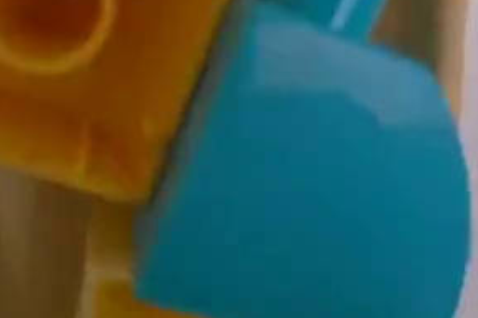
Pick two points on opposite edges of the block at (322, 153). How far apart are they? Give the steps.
True span ≈ 2.7 cm
Opposite edges: (187, 118), (469, 192)
Span in the image = √((469 − 187)² + (192 − 118)²) = 292 px
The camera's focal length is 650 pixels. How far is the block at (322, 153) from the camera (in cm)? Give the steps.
Distance from the camera = focal length × true span ÷ span in the image = 650 × 2.7 ÷ 292 = 6.0 cm
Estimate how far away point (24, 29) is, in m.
0.063
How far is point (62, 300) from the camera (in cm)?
9.7
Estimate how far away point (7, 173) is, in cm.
8.8
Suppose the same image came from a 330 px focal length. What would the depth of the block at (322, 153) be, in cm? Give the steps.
Distance from the camera = focal length × true span ÷ span in the image = 330 × 2.7 ÷ 292 = 3.1 cm
